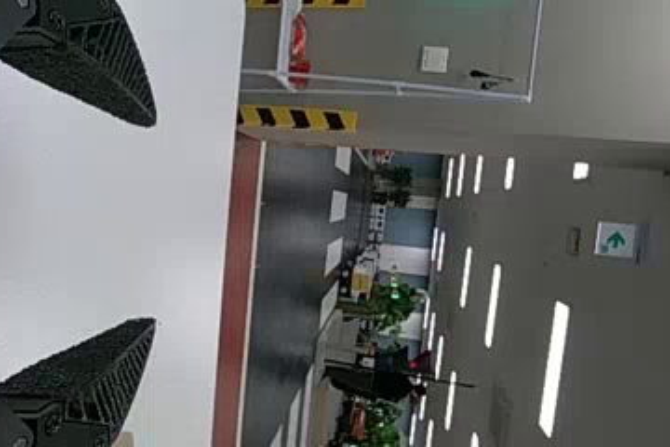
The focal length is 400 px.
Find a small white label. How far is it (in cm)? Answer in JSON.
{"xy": [615, 243], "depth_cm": 269.4}
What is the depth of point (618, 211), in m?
3.01
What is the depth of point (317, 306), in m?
6.56
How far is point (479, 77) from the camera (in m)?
1.94
